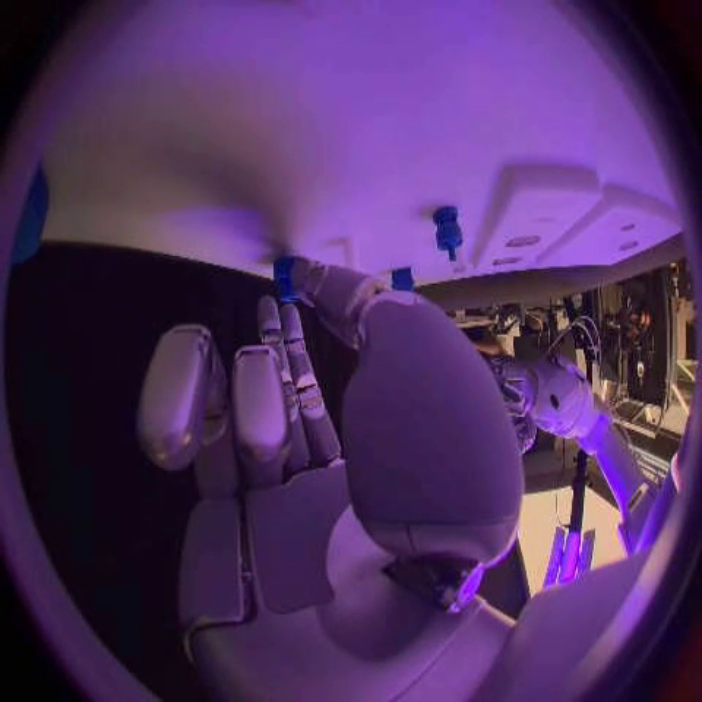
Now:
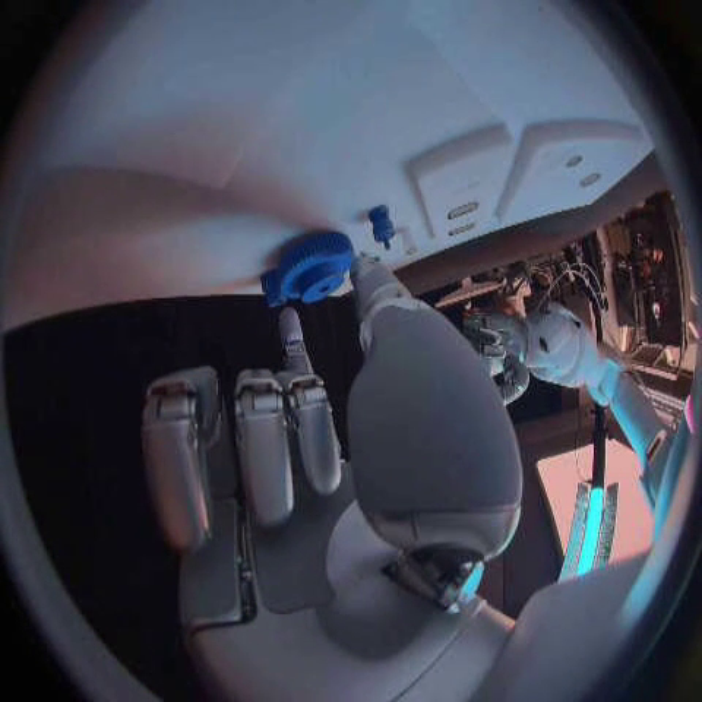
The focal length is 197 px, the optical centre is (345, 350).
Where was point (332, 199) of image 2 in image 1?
[415, 176]
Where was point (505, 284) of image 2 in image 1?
[496, 321]
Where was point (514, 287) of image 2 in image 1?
[505, 326]
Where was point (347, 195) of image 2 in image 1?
[432, 178]
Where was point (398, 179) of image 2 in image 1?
[488, 184]
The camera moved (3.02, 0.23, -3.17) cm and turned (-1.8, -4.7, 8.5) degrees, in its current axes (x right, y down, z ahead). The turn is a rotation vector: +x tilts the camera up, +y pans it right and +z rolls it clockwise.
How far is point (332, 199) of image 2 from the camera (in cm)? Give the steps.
Same point in image 1: (415, 176)
Lens distortion: too large to triangulate
Estimated depth ≈ 9.0 cm
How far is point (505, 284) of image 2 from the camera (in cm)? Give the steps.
Same point in image 1: (496, 321)
Lens distortion: too large to triangulate
Estimated depth ≈ 113.9 cm
